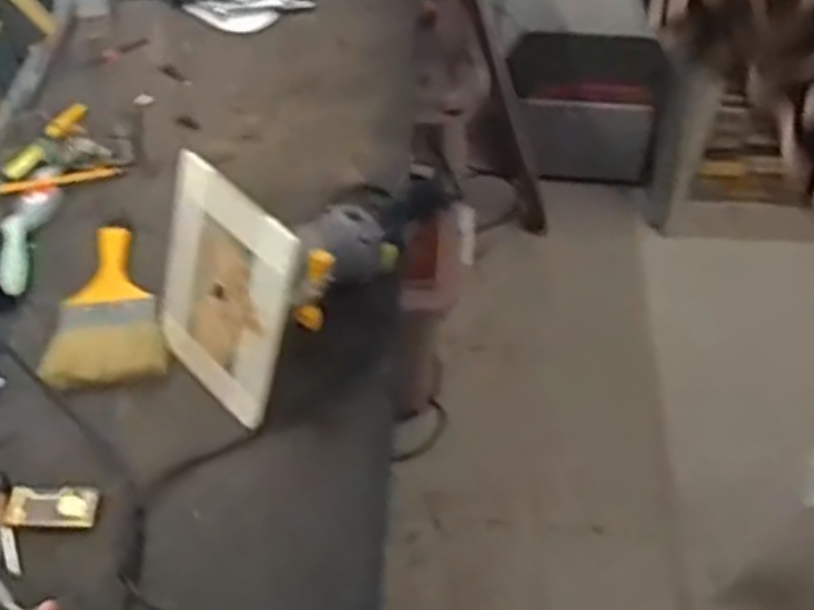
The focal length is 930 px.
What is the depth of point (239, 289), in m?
0.806
